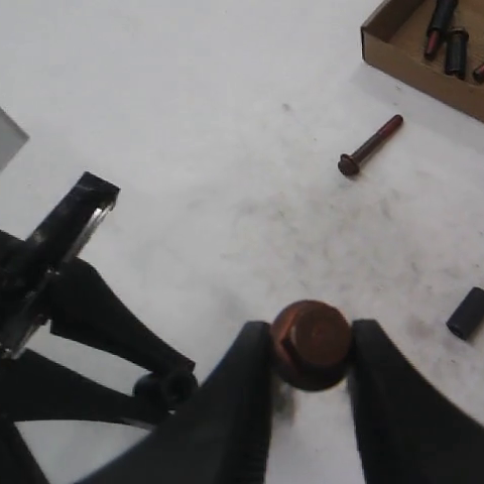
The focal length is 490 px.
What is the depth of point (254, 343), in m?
0.10
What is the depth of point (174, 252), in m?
0.41
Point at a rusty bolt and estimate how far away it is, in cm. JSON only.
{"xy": [311, 332], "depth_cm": 10.7}
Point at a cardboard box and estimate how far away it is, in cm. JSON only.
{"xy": [393, 34], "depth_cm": 47.5}
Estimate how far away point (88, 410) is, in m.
0.21
